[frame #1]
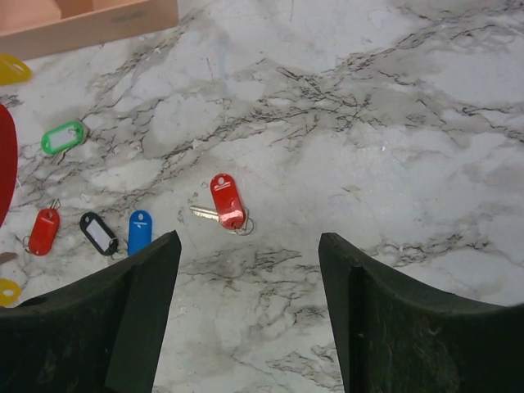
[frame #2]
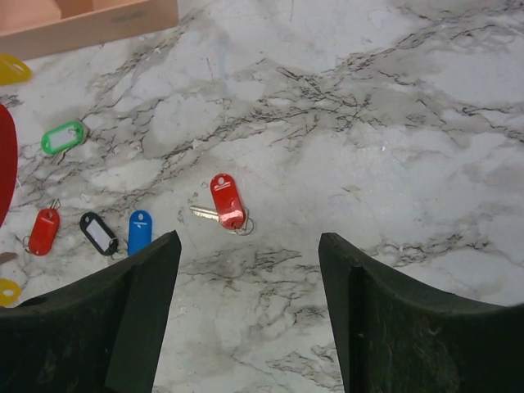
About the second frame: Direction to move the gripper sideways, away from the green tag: right.
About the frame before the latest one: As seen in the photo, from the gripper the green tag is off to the left.
